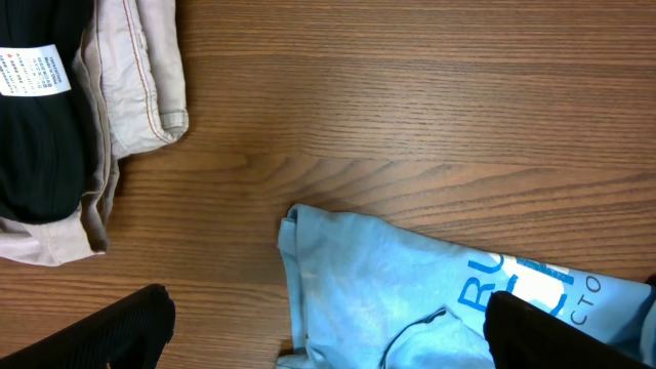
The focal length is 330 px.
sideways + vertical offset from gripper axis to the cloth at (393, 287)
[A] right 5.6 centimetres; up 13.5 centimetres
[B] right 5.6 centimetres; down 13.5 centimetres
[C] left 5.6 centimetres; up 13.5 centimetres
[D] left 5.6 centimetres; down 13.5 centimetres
B
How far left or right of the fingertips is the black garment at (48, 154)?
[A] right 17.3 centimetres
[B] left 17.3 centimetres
B
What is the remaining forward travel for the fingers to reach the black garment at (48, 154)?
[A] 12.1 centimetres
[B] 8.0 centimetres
A
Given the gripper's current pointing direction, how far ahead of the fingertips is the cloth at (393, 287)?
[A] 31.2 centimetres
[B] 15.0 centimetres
B
